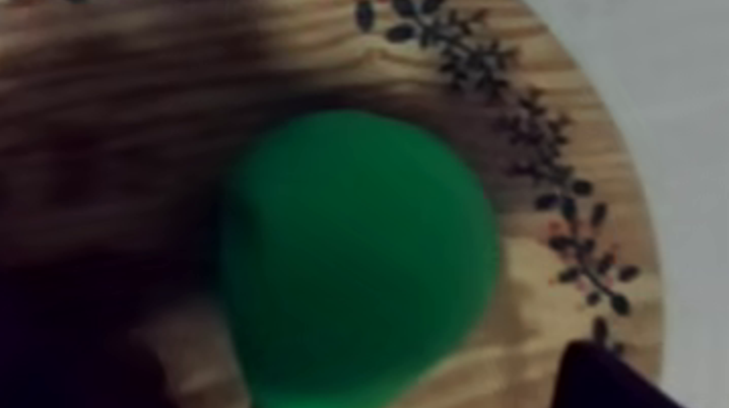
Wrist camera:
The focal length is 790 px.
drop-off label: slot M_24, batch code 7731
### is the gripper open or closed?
can't tell for sure, looks open

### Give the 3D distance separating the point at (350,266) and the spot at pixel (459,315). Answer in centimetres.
2.9

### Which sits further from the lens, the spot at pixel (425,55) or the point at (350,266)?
spot at pixel (425,55)

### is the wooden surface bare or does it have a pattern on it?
it's decorated with a painted pattern of dark leaves and small red dots.

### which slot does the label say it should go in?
the label says it should go in slot M_24.

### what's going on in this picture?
a blurry close-up shows a smooth, rounded green object on a round wooden surface with a leafy border, with dark shapes and shadow around the left and bottom edges.

